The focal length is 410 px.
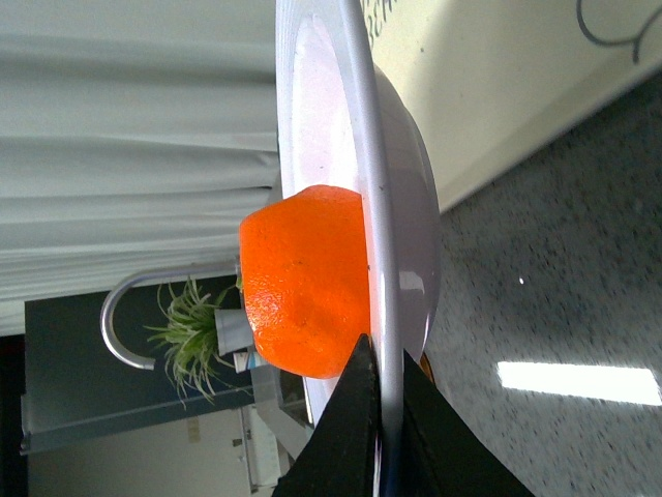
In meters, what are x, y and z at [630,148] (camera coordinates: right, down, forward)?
(0.123, -0.043, 0.167)

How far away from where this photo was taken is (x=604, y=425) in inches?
7.63

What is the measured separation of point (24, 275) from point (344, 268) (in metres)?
1.49

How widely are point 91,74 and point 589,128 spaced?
1.772 ft

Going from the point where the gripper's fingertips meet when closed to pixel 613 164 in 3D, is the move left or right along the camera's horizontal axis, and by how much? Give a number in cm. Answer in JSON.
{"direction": "right", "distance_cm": 11.3}

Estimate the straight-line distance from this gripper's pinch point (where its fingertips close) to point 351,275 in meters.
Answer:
0.03

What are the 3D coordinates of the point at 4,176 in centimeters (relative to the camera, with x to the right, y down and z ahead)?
(-51.8, -12.2, 64.7)

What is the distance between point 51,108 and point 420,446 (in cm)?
61.4

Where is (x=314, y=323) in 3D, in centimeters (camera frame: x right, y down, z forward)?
(-0.5, 2.1, 12.6)

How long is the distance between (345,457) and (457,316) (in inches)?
10.14

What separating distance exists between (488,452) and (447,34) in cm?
26.8

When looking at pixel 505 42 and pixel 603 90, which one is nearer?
pixel 603 90

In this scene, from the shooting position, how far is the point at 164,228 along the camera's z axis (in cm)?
109.3

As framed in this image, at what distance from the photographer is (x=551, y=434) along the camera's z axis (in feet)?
0.74

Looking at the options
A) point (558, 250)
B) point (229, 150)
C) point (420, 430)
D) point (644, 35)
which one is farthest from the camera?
point (229, 150)

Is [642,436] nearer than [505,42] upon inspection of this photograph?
Yes

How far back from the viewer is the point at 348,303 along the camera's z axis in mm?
124

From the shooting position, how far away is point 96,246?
1078 mm

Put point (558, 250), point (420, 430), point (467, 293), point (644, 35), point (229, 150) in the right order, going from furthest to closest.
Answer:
point (229, 150)
point (467, 293)
point (558, 250)
point (644, 35)
point (420, 430)

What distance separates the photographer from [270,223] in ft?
0.45

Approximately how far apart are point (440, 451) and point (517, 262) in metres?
0.20

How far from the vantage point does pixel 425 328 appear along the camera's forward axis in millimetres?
120

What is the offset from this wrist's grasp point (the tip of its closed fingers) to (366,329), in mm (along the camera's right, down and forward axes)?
(3, 0, 22)

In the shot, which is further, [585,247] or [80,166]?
[80,166]

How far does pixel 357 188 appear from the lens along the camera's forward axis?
8.03 inches

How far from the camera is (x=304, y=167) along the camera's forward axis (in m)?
0.24

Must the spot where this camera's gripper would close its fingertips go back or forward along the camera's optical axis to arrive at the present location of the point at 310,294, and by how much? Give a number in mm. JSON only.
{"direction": "forward", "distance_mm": 25}
